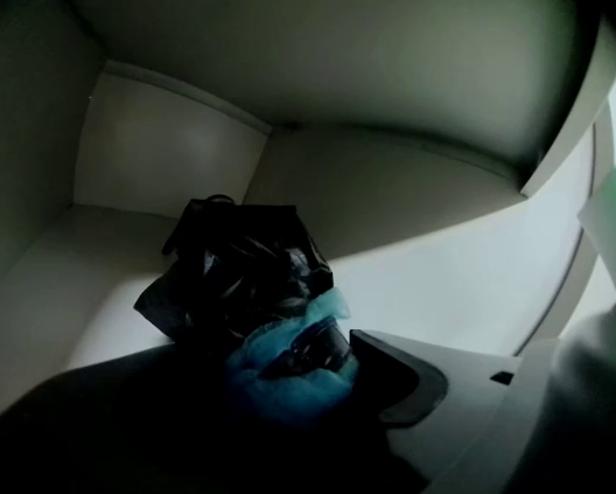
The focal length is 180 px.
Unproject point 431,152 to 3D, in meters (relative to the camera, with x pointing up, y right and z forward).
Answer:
(0.074, 0.099, 0.119)

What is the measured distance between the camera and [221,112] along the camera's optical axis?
0.209 metres

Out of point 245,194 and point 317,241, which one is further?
point 245,194

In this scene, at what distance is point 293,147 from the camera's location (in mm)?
233

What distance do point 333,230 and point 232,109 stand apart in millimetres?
234

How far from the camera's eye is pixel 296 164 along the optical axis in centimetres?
22.3

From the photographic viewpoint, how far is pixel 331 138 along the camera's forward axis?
189 mm

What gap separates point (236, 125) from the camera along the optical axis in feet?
0.763

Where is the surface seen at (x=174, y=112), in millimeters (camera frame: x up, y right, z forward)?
(192, -179, 169)

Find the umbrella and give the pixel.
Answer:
(242, 270)

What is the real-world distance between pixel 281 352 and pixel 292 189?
0.190m

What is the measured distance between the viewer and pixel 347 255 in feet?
0.525

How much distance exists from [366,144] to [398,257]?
0.368ft

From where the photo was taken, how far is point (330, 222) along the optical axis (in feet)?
0.578

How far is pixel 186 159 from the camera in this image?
0.212 m

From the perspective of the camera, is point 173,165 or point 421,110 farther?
point 173,165

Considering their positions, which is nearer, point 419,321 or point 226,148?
point 419,321

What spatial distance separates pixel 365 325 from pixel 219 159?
11.79 inches
